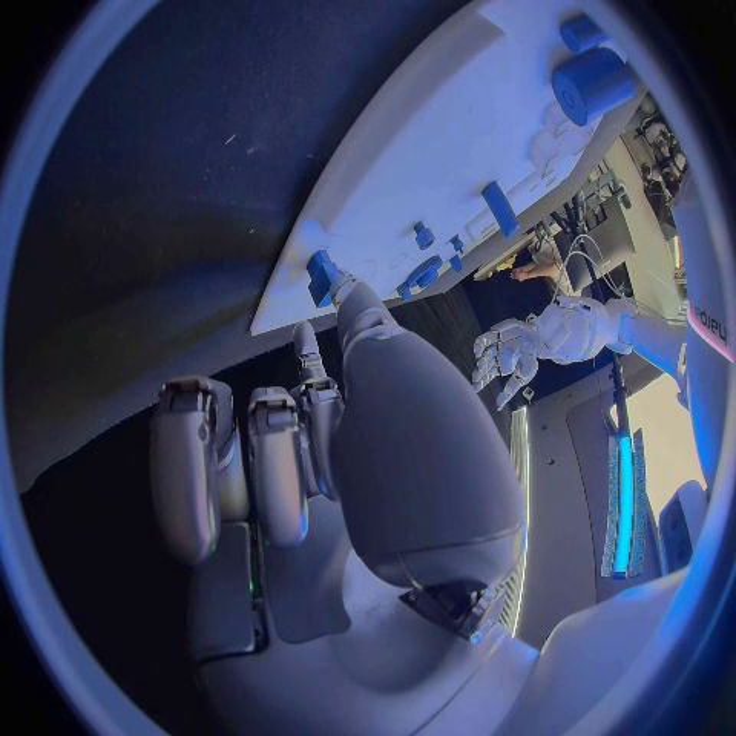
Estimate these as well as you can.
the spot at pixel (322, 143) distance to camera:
7 centimetres
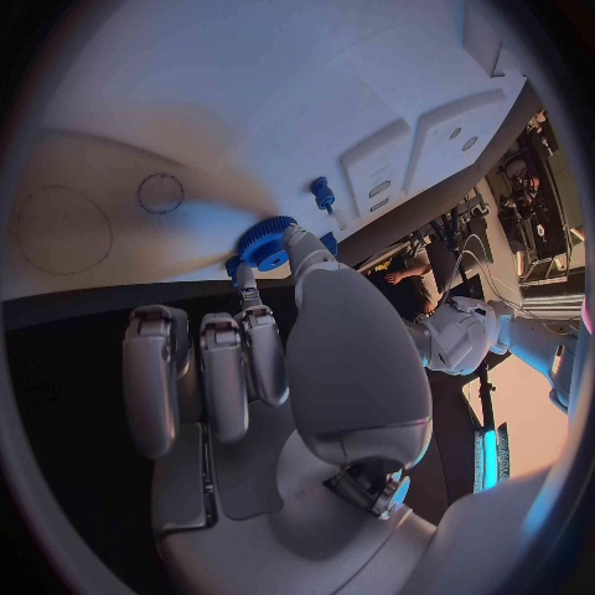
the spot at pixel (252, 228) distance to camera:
13 centimetres
